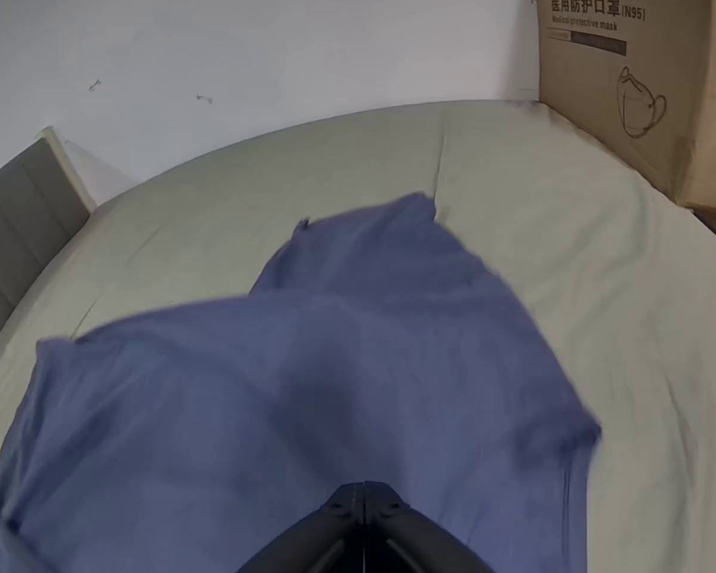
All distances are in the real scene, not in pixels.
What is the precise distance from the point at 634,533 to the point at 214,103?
3.819 feet

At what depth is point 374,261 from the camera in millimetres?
329

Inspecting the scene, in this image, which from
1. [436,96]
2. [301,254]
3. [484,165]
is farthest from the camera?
[436,96]

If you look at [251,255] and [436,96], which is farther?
[436,96]

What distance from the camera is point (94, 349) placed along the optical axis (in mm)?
331

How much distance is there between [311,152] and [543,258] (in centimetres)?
50.7

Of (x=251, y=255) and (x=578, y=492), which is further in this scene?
(x=251, y=255)

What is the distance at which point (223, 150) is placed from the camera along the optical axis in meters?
0.890

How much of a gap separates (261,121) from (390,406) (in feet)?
3.097

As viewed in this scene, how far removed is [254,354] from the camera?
0.261m

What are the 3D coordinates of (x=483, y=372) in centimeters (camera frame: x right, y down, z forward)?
(8.9, 5.8, 22.0)

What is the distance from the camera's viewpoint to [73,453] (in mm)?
231

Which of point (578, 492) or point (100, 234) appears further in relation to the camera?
point (100, 234)

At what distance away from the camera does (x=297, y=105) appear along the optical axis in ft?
2.871

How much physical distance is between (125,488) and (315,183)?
47.6 centimetres

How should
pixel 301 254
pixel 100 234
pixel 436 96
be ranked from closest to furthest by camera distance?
1. pixel 301 254
2. pixel 100 234
3. pixel 436 96

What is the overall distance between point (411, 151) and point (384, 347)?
0.424 meters

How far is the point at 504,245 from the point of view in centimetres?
32.7

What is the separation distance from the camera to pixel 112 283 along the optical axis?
46.6 centimetres

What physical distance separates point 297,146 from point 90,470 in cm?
69.3

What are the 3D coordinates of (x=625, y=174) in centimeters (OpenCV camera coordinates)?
(43.0, -20.6, 42.6)

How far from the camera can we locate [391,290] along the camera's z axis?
0.970ft

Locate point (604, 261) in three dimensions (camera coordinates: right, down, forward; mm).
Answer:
(250, -36, 287)
